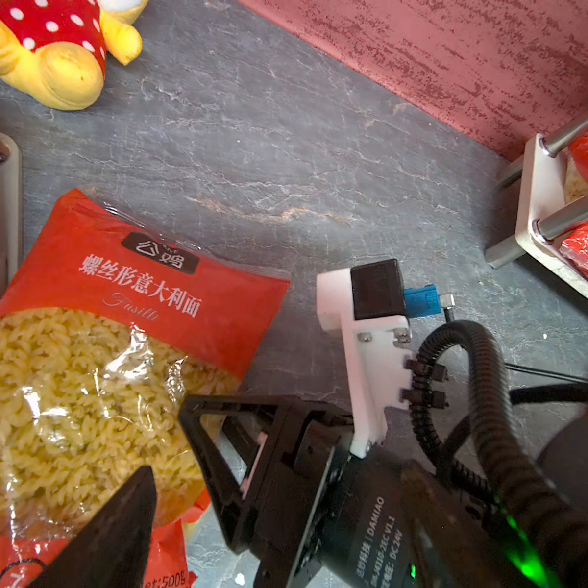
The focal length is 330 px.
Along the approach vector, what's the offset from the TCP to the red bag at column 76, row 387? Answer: 79 millimetres or so.
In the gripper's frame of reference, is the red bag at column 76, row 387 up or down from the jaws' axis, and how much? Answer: The gripper should go 37 millimetres down.
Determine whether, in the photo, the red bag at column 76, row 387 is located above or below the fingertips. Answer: The red bag at column 76, row 387 appears above the fingertips in the photo.
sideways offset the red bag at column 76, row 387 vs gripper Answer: Best guess: 108 millimetres to the left.
